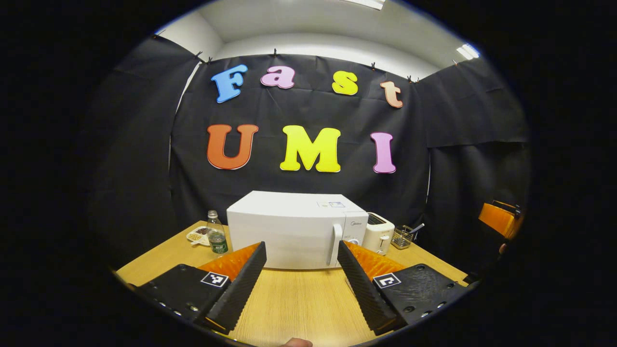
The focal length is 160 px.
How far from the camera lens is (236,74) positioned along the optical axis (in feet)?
2.487

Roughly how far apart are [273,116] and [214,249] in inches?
31.93

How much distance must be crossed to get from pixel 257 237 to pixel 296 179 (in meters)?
0.513

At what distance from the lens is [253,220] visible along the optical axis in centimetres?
36.6

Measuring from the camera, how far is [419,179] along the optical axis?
0.874m

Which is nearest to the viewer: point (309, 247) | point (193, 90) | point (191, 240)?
point (309, 247)

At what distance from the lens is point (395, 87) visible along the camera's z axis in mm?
902

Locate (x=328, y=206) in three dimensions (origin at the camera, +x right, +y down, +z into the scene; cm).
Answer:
(6.8, 10.9, 46.7)

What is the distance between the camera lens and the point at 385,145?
0.861 m

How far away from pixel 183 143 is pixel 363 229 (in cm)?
100.2

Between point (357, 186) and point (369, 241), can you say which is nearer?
point (369, 241)

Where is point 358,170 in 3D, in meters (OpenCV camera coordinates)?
(0.301, -0.032, 0.851)

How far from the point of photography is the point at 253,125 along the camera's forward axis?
0.809 meters

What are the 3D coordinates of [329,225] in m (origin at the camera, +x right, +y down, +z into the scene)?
(0.062, 0.150, 0.388)

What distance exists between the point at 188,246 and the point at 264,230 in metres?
0.394

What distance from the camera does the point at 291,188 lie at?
2.769 ft

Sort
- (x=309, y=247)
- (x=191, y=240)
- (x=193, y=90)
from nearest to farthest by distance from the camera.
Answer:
(x=309, y=247) < (x=191, y=240) < (x=193, y=90)

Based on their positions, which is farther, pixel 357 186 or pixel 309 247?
pixel 357 186

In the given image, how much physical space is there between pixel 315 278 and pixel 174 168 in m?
0.942

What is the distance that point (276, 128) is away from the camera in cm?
83.7

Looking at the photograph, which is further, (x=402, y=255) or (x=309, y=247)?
(x=402, y=255)

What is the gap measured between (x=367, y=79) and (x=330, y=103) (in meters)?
0.439

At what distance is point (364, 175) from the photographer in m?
0.848
